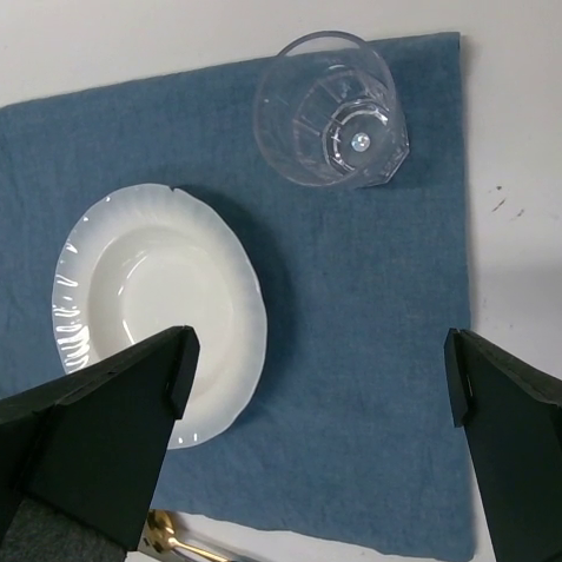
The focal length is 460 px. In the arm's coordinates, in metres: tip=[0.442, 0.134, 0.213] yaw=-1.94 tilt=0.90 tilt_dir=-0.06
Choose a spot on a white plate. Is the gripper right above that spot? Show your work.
White plate: pixel (150, 264)
Spot straight below the gripper: (424, 299)
Gap right in the picture ~ -0.233 m
Gap up in the picture ~ 0.025 m
Picture right, in the arm's axes = (cos(yaw), sin(yaw)) = (cos(-1.94), sin(-1.94)) = (-0.361, -0.933)
Picture up, in the arm's axes = (-sin(yaw), cos(yaw)) = (0.933, -0.361)
Move = gap right * picture right + gap up * picture up = -0.233 * (-0.361, -0.933) + 0.025 * (0.933, -0.361) = (0.107, 0.208) m
Target = tip + move = (0.442, 0.134) + (0.107, 0.208) = (0.549, 0.342) m
Distance to move = sqrt(0.107**2 + 0.208**2) = 0.234 m
Lined up (within 0.02 m)? 0.234 >= 0.02, so no
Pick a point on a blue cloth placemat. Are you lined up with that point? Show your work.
Blue cloth placemat: pixel (345, 450)
Spot straight below the gripper: (424, 299)
Gap right in the picture ~ -0.060 m
Gap up in the picture ~ -0.117 m
Picture right, in the arm's axes = (cos(yaw), sin(yaw)) = (cos(-1.94), sin(-1.94)) = (-0.361, -0.933)
Picture up, in the arm's axes = (-sin(yaw), cos(yaw)) = (0.933, -0.361)
Move = gap right * picture right + gap up * picture up = -0.060 * (-0.361, -0.933) + (-0.117) * (0.933, -0.361) = (-0.088, 0.098) m
Target = tip + move = (0.442, 0.134) + (-0.088, 0.098) = (0.354, 0.232) m
Distance to move = sqrt((-0.088)**2 + 0.098**2) = 0.132 m
Lined up (within 0.02 m)? 0.132 >= 0.02, so no
